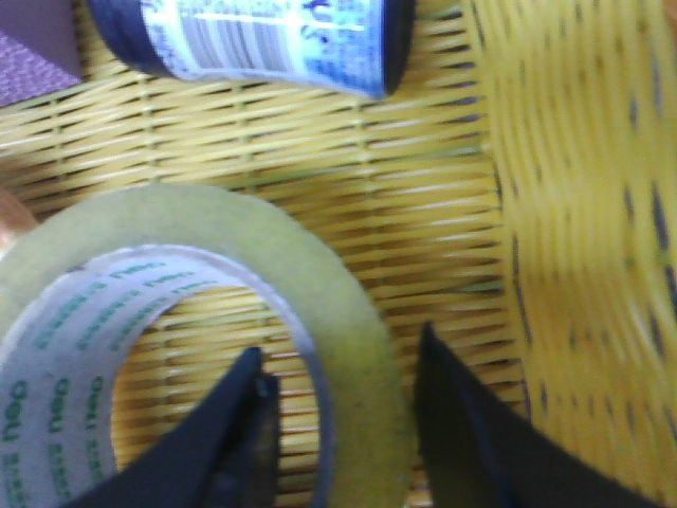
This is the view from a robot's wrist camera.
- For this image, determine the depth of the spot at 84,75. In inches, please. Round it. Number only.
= 7
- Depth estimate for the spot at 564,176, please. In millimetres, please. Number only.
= 122
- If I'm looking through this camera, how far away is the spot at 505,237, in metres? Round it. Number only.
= 0.15
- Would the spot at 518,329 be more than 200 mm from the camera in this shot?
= Nope
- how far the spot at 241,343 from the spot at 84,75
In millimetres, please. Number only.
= 106
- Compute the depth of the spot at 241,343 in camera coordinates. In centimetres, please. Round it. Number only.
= 16
